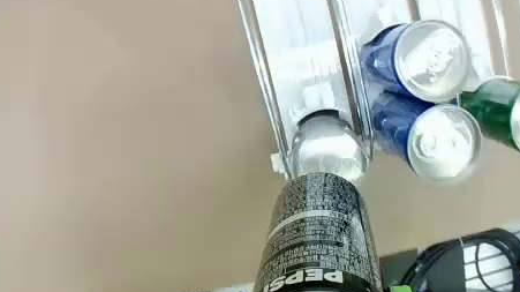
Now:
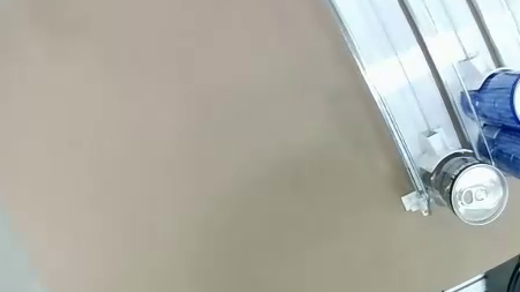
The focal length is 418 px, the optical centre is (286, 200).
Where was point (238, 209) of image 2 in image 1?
[93, 133]
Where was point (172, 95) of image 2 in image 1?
[53, 2]
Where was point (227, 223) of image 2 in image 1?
[81, 147]
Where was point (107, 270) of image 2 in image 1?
out of view
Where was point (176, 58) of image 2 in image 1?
out of view
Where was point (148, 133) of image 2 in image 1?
[24, 39]
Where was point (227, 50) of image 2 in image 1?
out of view
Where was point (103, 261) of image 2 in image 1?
out of view
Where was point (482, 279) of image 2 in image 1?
hidden
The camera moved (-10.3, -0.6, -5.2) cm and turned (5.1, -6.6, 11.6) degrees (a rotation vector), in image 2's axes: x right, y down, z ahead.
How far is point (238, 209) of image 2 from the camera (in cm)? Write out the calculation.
Match in image 1: (93, 133)
Lens distortion: too large to triangulate
Depth ≈ 46.9 cm
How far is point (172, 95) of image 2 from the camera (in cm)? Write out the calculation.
Match in image 1: (53, 2)
Lens distortion: too large to triangulate
Depth ≈ 44.1 cm
